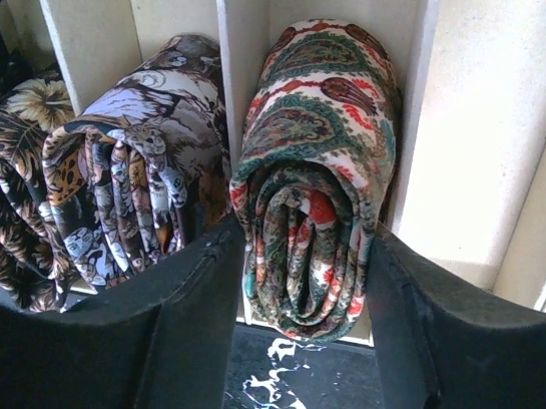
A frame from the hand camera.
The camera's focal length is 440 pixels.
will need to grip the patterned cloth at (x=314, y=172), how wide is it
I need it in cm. It measures about 4.3 cm.
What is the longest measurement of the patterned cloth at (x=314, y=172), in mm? 107 mm, roughly.
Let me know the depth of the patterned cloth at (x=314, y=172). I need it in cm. That's 12.1 cm.
